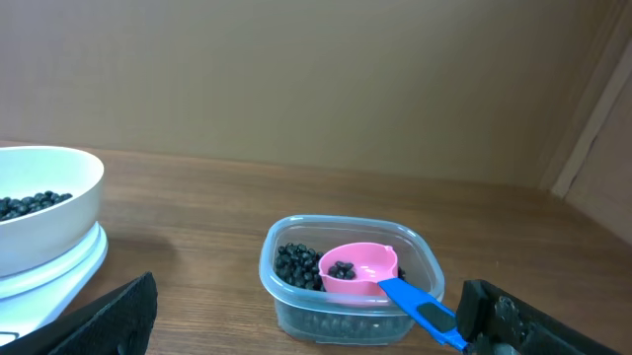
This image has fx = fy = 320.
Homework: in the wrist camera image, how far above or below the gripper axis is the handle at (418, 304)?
down 10.6 centimeters
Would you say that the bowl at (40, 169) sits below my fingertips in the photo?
nope
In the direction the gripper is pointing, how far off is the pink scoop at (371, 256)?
19.4 centimeters
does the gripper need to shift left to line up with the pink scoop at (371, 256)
nope
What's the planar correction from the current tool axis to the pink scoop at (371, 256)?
right 6.0 centimeters, down 14.0 centimeters
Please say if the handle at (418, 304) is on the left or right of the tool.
right
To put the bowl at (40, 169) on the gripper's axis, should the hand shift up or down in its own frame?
down
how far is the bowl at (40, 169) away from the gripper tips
40.4 centimeters
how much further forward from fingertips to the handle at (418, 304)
9.8 centimeters
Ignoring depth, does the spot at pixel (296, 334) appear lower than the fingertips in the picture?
yep
